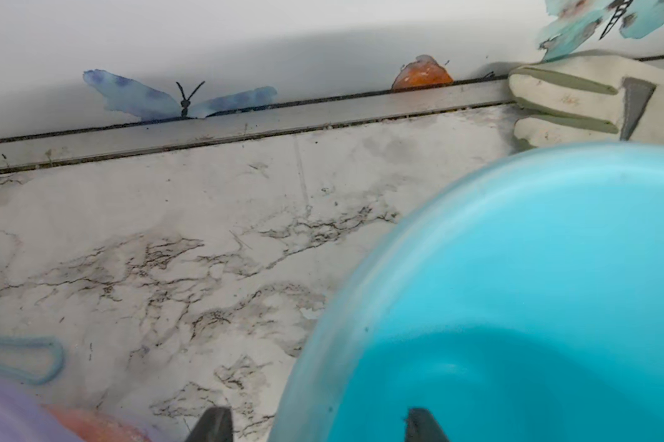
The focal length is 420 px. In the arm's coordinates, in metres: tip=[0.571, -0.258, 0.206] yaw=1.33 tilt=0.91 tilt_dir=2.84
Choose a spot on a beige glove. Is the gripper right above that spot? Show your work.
Beige glove: pixel (615, 102)
Spot straight below the gripper: (289, 406)
Error right in the image ≈ 0.266 m
Error up in the image ≈ 0.214 m
Image right, in the arm's axes = (cos(yaw), sin(yaw)) = (cos(1.33), sin(1.33)) = (0.238, 0.971)
Image up, in the arm's axes = (-sin(yaw), cos(yaw)) = (-0.971, 0.238)
Move = error right · image right + error up · image up = 0.266 · (0.238, 0.971) + 0.214 · (-0.971, 0.238) = (-0.144, 0.309) m
Goal = tip + move = (0.571, -0.258) + (-0.144, 0.309) = (0.427, 0.051) m
Distance to move = √((-0.144)² + 0.309²) = 0.341 m
Lined up (within 0.02 m)? 0.341 ≥ 0.02, so no
